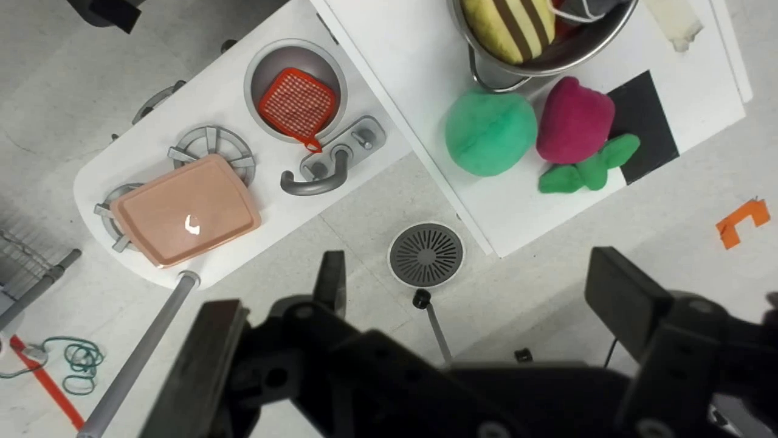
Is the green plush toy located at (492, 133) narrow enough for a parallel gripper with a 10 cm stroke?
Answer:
yes
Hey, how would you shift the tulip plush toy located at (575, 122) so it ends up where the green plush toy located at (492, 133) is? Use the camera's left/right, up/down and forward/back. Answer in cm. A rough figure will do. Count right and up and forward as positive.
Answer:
(-7, -1, -2)
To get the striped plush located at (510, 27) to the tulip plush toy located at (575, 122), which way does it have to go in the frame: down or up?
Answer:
down
